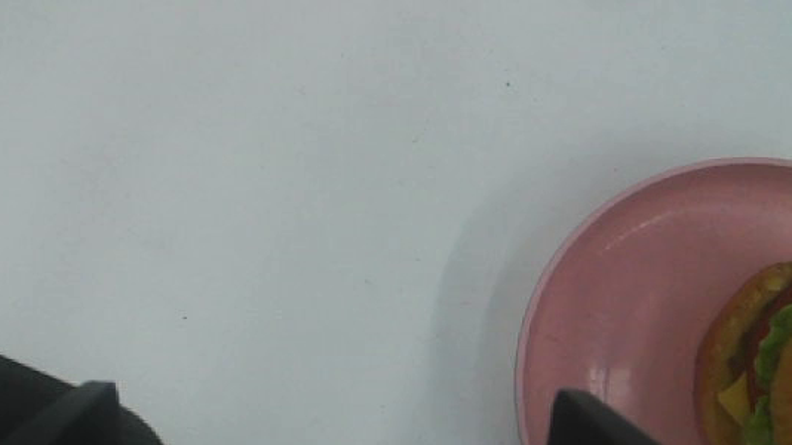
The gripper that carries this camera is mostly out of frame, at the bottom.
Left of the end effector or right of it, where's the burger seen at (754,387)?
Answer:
right
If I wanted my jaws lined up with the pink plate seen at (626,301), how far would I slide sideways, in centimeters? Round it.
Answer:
12cm right
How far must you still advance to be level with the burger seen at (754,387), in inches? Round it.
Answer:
5in
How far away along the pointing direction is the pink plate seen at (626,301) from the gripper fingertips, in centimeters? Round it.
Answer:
18cm
